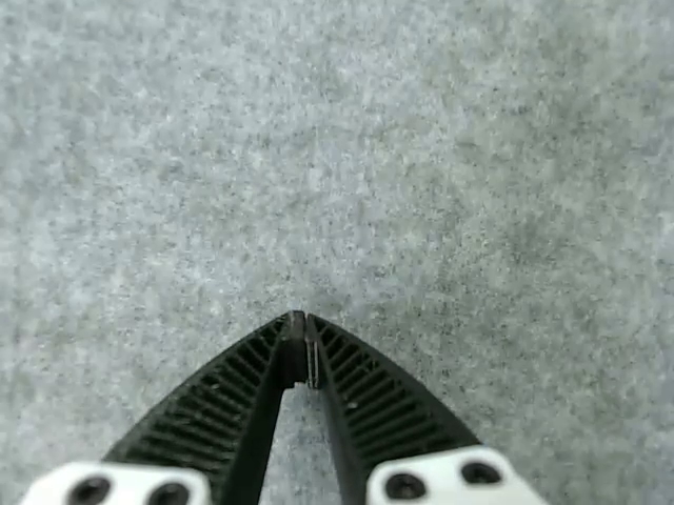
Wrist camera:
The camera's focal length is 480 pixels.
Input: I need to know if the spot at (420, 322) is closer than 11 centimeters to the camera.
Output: no
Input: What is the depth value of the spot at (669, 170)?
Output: 15.4 centimeters
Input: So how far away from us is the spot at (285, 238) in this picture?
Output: 15.4 centimeters
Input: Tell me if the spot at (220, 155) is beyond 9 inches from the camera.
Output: no
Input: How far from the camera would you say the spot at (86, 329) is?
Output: 15.2 centimeters
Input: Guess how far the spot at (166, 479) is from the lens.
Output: 7.2 centimeters
